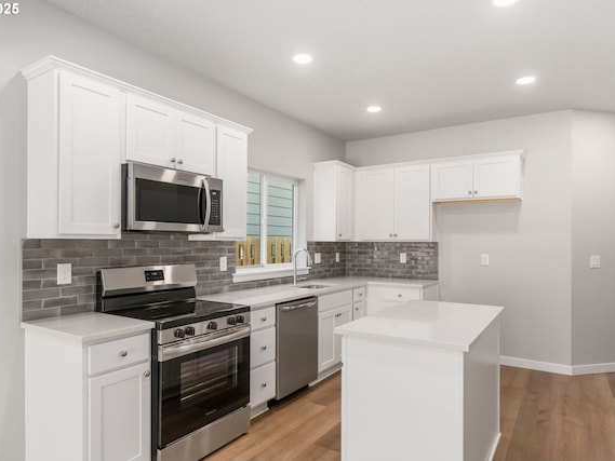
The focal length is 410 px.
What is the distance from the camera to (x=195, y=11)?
2477mm

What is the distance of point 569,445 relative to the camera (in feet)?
8.94

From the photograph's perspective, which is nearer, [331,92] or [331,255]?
[331,92]

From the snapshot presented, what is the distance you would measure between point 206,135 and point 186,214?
2.09 ft

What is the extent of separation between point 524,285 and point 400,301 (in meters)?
1.36

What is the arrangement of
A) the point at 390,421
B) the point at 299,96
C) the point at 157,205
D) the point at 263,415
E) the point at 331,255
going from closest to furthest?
the point at 390,421 < the point at 157,205 < the point at 263,415 < the point at 299,96 < the point at 331,255

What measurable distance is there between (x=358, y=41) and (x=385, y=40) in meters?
0.19

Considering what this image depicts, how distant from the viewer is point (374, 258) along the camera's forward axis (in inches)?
213

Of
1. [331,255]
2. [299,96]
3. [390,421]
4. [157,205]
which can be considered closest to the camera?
[390,421]

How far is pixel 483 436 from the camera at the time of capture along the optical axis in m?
2.33

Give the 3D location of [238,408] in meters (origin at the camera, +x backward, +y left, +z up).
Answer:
(-2.83, 0.48, -1.24)

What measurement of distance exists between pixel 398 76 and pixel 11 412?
3.50 m

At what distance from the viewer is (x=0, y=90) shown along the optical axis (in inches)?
87.7

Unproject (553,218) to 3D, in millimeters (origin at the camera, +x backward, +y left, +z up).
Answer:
(-4271, -2622, 127)

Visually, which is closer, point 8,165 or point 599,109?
point 8,165

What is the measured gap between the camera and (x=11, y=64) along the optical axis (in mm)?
2266

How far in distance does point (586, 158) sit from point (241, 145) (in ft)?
11.8

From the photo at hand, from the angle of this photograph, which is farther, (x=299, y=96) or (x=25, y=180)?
(x=299, y=96)

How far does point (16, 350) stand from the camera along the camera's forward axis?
227 centimetres

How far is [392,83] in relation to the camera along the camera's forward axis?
11.7ft

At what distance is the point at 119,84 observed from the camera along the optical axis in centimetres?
243

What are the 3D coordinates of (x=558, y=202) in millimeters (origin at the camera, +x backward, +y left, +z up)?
(-4251, -2656, 298)

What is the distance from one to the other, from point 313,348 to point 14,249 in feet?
8.06
